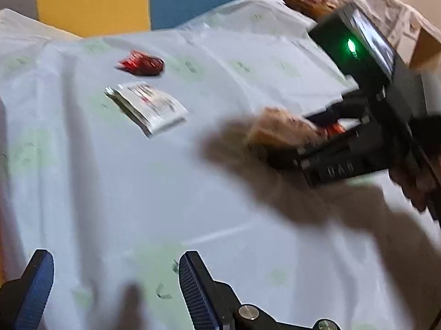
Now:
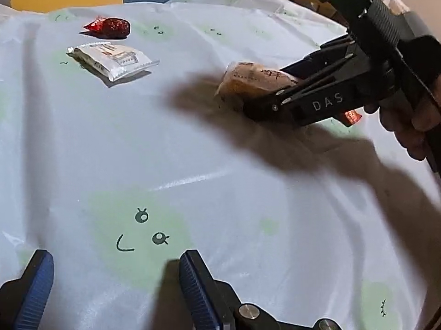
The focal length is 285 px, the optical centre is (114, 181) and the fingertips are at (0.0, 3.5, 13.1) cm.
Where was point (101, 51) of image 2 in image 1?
[139, 96]
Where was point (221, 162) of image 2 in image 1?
[245, 216]
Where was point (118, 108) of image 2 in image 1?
[157, 158]
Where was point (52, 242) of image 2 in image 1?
[103, 287]
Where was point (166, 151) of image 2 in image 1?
[199, 206]
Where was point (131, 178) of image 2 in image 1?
[169, 232]
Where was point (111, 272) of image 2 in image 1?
[151, 315]
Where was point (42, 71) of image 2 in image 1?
[84, 112]
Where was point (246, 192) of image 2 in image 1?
[264, 246]
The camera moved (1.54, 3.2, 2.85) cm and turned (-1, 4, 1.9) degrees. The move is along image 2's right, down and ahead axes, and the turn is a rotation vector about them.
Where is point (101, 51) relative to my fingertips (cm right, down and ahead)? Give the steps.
In image 1: (139, 96)
Lens distortion: too large to triangulate
Estimated depth ≈ 24.9 cm
Right of the camera ≈ -1.2 cm
Down from the camera ≈ -12.3 cm
From the fingertips = (right, down, depth) - fingertips = (-1.2, -12.3, 24.9) - (0.0, 3.5, 13.1) = (-1.2, -15.8, 11.8) cm
Between the fingers? no
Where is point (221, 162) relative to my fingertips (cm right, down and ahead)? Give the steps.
In image 1: (245, 216)
Lens distortion: too large to triangulate
Estimated depth ≈ 17.2 cm
Right of the camera ≈ 6.8 cm
Down from the camera ≈ -1.2 cm
From the fingertips = (right, down, depth) - fingertips = (6.8, -1.2, 17.2) - (0.0, 3.5, 13.1) = (6.8, -4.7, 4.1) cm
Between the fingers? no
